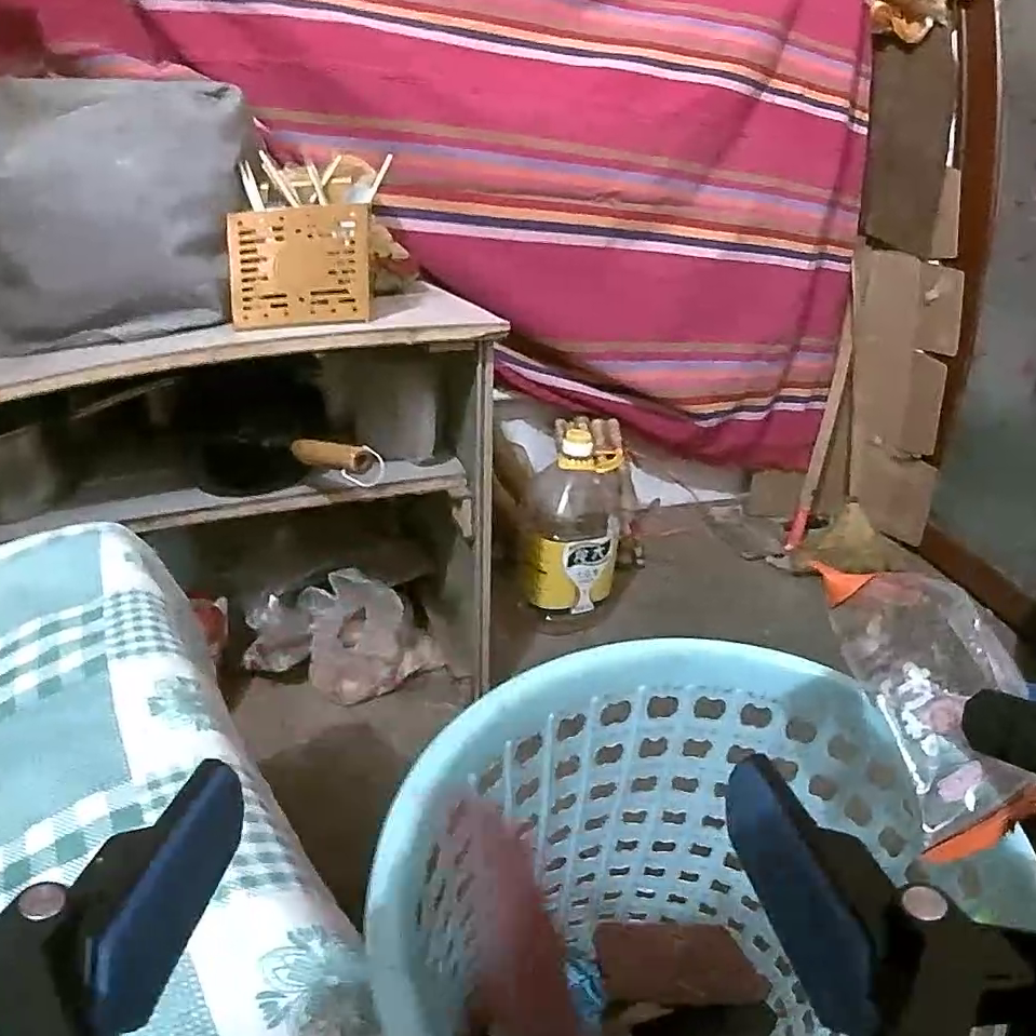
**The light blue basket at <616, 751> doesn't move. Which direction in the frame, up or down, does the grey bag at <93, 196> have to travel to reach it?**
Down.

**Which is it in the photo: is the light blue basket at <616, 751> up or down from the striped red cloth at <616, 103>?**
Down.

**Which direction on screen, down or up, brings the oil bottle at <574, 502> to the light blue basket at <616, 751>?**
Down.

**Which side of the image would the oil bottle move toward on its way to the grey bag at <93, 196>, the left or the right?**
Left.

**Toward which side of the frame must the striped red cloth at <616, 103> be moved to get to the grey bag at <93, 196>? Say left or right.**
Left.

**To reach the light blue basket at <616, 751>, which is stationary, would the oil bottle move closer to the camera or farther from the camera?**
Closer.

